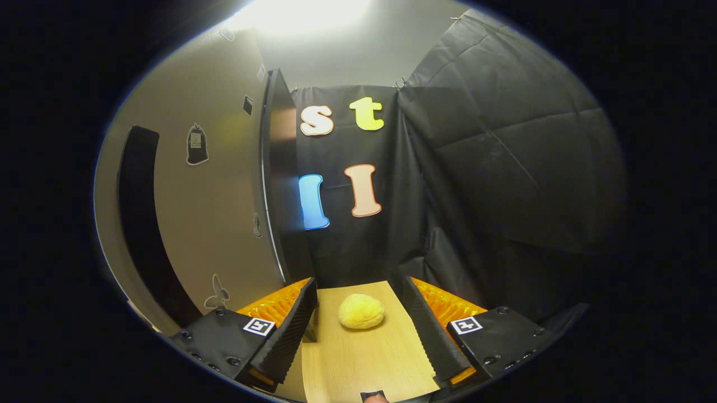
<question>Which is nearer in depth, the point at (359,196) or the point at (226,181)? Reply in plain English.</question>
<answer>The point at (226,181) is nearer.</answer>
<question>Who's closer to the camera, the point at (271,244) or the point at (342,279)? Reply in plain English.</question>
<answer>The point at (271,244) is the nearer one.</answer>
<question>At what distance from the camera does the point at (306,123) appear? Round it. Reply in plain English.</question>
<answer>Around 0.84m.</answer>
